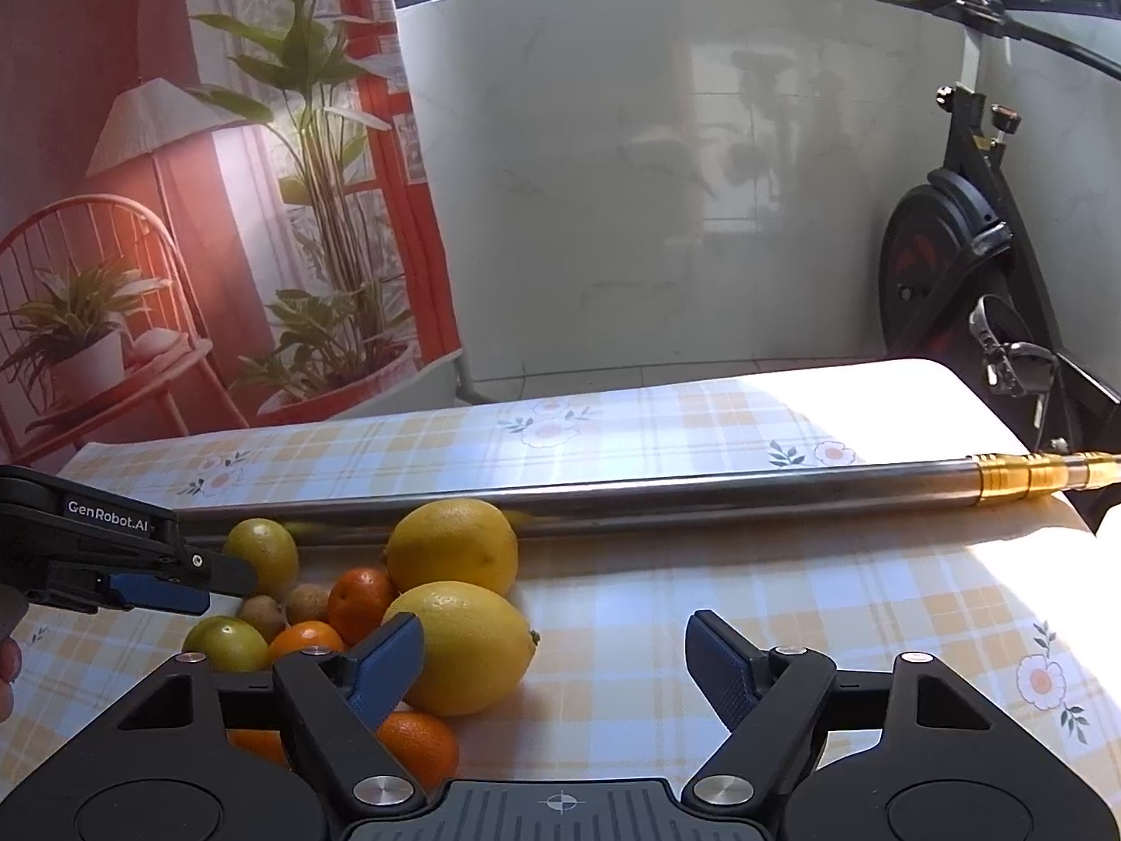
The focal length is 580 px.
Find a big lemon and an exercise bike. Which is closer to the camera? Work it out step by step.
Big lemon: at (480, 645), depth ~ 21.4 cm
Exercise bike: at (961, 285), depth ~ 77.2 cm
Depths: 21.4 < 77.2
Closer: big lemon
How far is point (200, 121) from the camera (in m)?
0.666
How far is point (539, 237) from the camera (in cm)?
125.4
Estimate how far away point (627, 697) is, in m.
0.232
